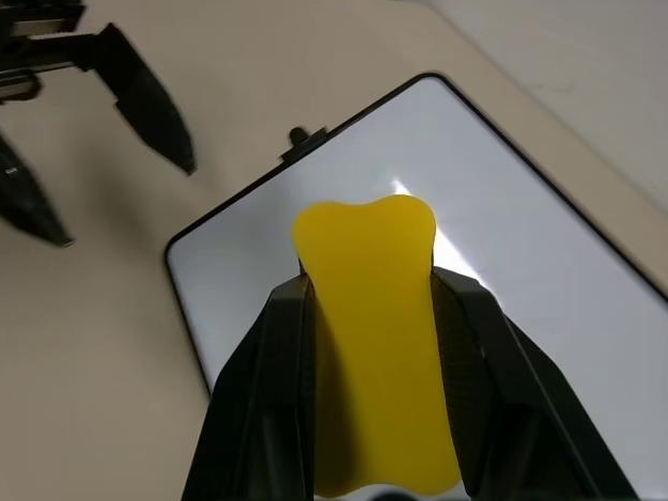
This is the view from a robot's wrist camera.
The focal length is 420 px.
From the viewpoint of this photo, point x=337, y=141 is 0.247 metres away.
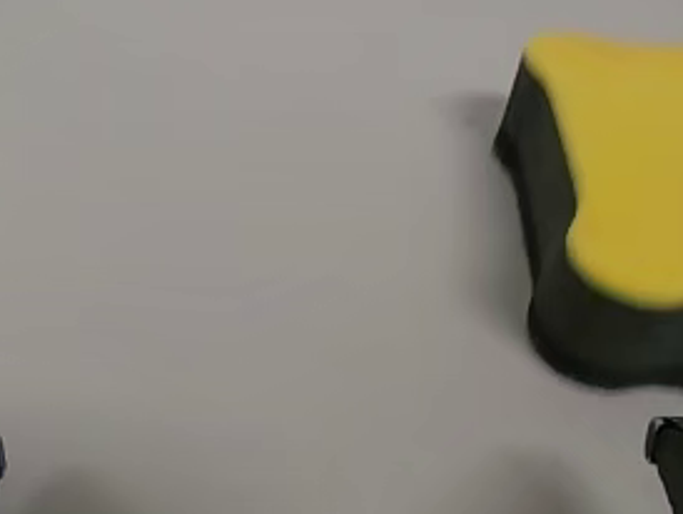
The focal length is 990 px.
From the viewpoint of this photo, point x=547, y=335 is 0.149 metres away.
